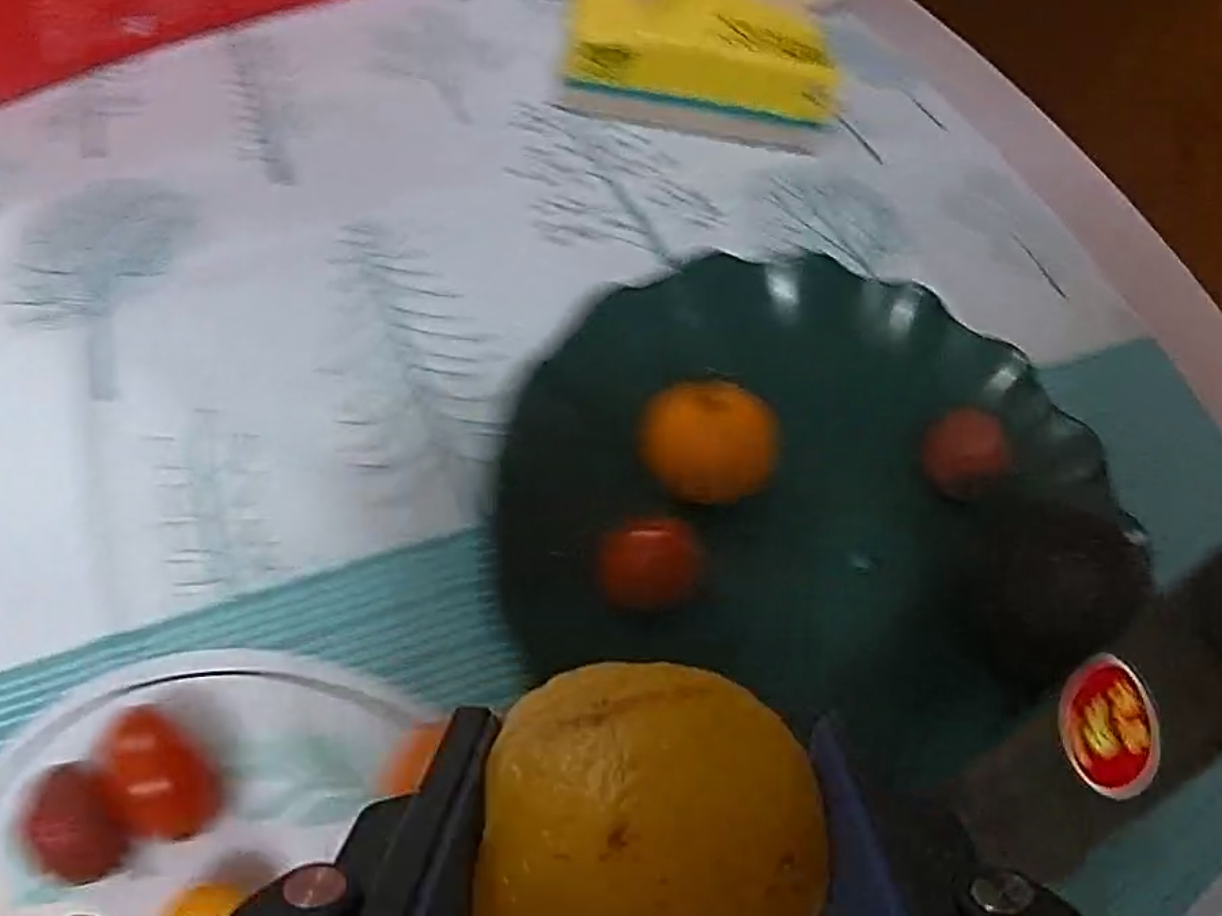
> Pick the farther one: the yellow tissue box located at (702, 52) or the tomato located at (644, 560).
The yellow tissue box.
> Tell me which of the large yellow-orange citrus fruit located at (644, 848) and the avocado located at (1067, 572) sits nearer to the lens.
The large yellow-orange citrus fruit.
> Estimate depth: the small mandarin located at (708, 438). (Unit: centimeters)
Approximately 24 cm.
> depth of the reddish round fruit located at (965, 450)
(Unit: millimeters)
Approximately 275 mm.
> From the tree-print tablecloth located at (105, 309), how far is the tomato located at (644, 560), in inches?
Approximately 9 in.
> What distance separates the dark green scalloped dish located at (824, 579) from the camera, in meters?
Approximately 0.26 m.
